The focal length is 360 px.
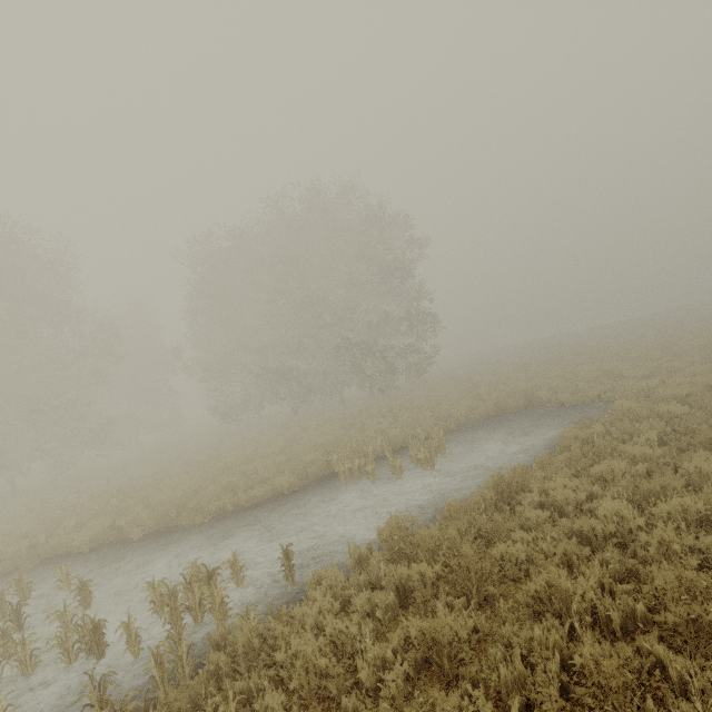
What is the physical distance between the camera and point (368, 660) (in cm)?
418

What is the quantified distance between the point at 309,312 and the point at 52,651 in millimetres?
20626

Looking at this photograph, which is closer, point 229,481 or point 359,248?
point 229,481

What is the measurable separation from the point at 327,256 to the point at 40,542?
22.3 meters

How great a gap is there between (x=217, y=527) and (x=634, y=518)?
10.1 metres

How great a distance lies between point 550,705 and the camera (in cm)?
304

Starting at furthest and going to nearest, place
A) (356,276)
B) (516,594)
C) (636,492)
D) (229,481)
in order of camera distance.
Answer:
(356,276) > (229,481) > (636,492) > (516,594)

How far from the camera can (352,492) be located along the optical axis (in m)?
10.8

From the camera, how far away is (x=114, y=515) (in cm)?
1206

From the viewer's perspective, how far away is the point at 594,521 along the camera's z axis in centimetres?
537

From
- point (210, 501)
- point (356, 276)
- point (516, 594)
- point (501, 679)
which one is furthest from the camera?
point (356, 276)

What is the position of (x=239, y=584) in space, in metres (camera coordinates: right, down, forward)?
(-2.30, 4.52, 7.03)

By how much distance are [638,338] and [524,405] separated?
14.2 meters

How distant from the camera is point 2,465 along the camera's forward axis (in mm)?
20875

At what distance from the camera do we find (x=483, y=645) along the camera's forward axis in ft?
14.3

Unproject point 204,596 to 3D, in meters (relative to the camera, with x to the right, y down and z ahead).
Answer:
(-2.45, 3.89, 5.75)

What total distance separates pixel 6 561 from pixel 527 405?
19941mm

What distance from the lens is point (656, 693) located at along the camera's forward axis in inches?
133

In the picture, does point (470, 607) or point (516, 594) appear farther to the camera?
point (516, 594)

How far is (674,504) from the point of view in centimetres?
510

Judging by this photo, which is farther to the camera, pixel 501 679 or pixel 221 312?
pixel 221 312

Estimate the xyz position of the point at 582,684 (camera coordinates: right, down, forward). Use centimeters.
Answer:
(215, 312, 338)

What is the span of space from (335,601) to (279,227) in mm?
23700
